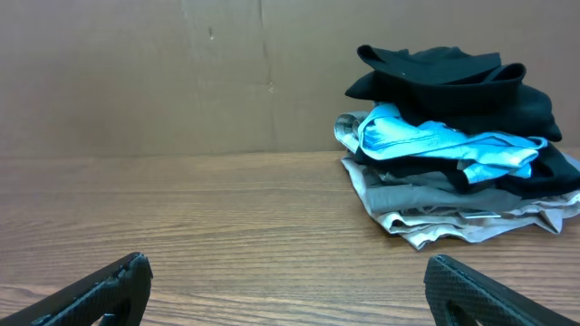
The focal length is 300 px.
1. How far does the camera sit from the light blue garment, in m?
About 0.329 m.
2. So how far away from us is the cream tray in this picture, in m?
I'd need a view that shows the cream tray, and this one doesn't.
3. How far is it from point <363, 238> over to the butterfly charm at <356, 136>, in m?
This image doesn't seem to have a butterfly charm in it.
